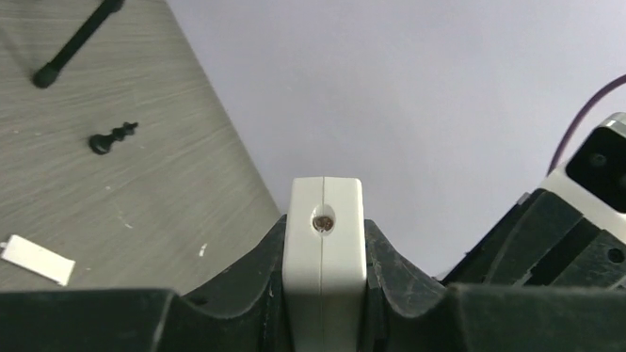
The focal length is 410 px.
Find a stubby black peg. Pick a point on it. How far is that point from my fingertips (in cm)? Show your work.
Where the fingertips would meet: at (323, 222), depth ≈ 14.9 cm
Stubby black peg: at (101, 142), depth ≈ 48.0 cm
Ahead = object depth - fingertip depth = 48.0 - 14.9 = 33.1 cm
Right of the fingertips ≈ -27.2 cm
Down from the fingertips ≈ -5.4 cm
Total distance = √(ahead² + right² + down²) = √(33.1² + (-27.2)² + (-5.4)²) = 43.2 cm
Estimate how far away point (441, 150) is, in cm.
81.2
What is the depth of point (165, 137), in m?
0.612
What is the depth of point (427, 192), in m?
0.839
